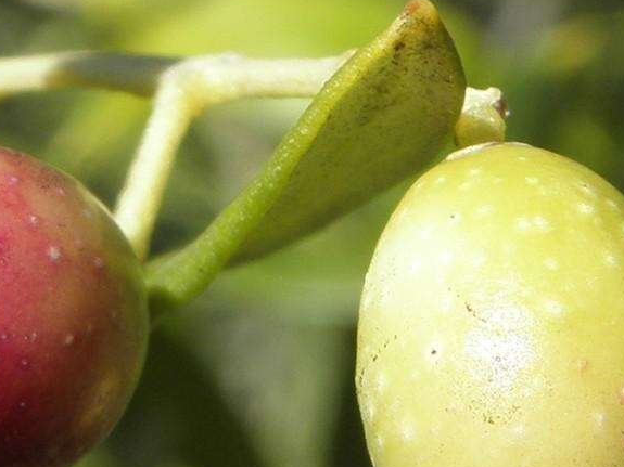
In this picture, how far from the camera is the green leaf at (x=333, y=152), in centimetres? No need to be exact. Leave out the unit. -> 10
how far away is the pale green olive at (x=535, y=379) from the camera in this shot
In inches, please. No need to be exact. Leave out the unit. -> 4
